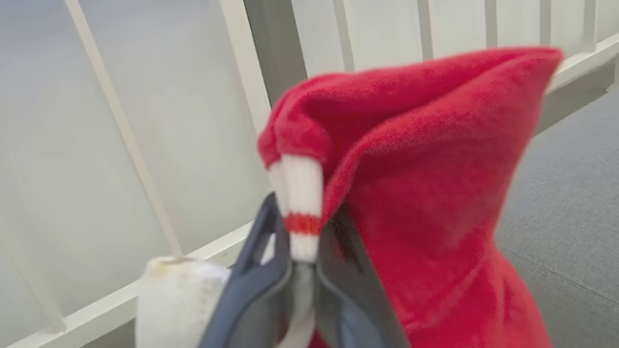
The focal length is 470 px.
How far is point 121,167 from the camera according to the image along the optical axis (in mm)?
882

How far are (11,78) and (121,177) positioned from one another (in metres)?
0.255

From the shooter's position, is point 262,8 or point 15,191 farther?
point 262,8

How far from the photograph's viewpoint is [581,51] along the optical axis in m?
1.253

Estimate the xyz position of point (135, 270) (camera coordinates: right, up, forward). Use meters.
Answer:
(-0.366, -0.203, 0.959)

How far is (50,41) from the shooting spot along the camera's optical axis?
0.756 m

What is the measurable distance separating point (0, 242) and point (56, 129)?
285 mm

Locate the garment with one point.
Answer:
(439, 233)

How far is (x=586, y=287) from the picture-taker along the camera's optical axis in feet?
1.560

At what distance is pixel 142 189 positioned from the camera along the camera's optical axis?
69.1 centimetres

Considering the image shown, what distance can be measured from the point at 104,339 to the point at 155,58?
56.7 cm

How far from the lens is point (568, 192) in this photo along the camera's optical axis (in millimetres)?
566

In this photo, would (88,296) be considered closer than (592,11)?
Yes

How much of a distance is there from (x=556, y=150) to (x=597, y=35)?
31.08 inches

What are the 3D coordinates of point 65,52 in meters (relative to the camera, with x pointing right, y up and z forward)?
(-0.418, 0.209, 0.773)

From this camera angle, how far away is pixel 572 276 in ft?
1.599

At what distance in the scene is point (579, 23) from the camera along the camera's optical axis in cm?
133.0
